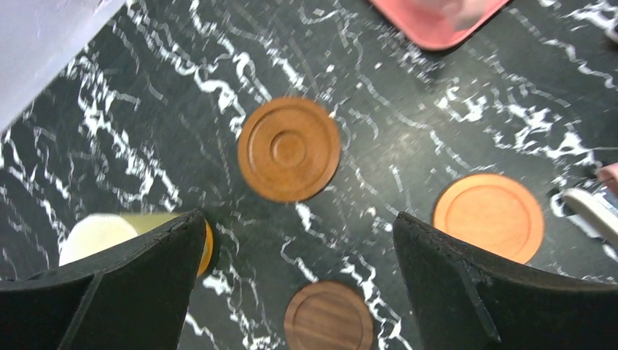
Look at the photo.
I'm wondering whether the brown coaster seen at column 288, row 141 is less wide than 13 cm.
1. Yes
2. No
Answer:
1. Yes
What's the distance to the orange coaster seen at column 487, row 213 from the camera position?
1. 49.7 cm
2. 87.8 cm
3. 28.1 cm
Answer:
3. 28.1 cm
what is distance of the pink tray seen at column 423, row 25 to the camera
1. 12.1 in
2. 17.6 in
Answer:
1. 12.1 in
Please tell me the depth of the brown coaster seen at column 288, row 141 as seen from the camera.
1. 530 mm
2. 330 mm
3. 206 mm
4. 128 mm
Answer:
2. 330 mm
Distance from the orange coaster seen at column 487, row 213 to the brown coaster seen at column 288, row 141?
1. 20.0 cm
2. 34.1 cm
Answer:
1. 20.0 cm
